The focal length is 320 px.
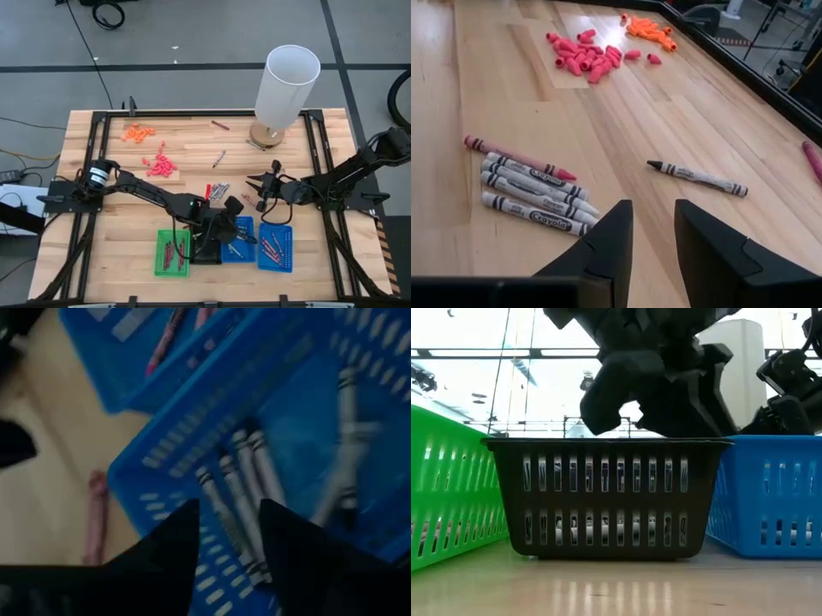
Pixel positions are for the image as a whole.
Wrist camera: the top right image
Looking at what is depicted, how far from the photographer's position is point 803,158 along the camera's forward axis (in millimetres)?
346

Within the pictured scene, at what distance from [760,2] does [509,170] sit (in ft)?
16.533

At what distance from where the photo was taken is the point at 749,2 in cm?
433.2

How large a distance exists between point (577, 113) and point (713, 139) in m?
0.147

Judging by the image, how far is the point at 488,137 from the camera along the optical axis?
26.4 centimetres

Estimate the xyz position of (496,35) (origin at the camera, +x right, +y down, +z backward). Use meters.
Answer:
(-0.158, -0.155, -0.417)

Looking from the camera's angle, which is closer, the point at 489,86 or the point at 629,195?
the point at 629,195

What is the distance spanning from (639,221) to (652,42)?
0.378m

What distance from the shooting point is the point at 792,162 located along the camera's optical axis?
0.334 meters

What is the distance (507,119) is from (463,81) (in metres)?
0.078

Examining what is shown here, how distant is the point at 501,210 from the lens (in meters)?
0.209

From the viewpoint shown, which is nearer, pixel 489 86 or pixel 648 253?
pixel 648 253

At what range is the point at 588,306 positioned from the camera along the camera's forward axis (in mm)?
41

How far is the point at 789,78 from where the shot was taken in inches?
111.00

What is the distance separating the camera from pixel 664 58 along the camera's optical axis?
1.581 feet

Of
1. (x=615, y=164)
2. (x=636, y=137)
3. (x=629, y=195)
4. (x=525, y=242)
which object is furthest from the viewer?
(x=636, y=137)

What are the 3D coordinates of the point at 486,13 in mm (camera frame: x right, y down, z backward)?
(-191, -207, -467)
